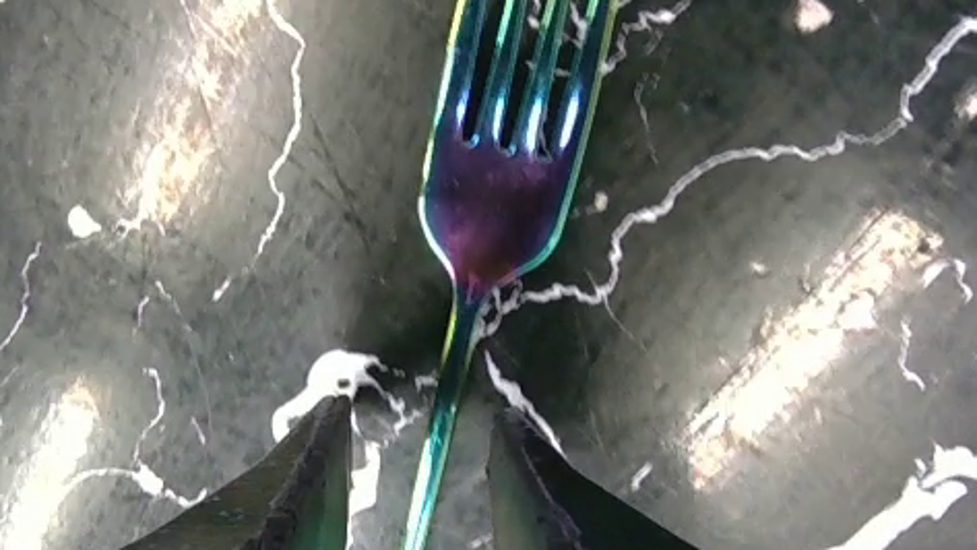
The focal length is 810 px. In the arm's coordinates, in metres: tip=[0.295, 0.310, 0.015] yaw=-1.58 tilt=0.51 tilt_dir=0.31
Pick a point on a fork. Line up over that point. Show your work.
Fork: at (498, 187)
Where the gripper would land: (416, 412)
Error right in the image ≈ 0.015 m
Error up in the image ≈ 0.045 m
Image right, in the arm's axes = (cos(yaw), sin(yaw)) = (cos(-1.58), sin(-1.58)) = (-0.009, -1.000)
Image up, in the arm's axes = (-sin(yaw), cos(yaw)) = (1.000, -0.009)
Move = error right * image right + error up * image up = 0.015 * (-0.009, -1.000) + 0.045 * (1.000, -0.009) = (0.045, -0.015) m
Target = tip + move = (0.295, 0.310) + (0.045, -0.015) = (0.340, 0.295) m
Length of the move = sqrt(0.045^2 + (-0.015)^2) = 0.047 m
Lined up before moving (within 0.02 m)? 0.047 >= 0.02, so no
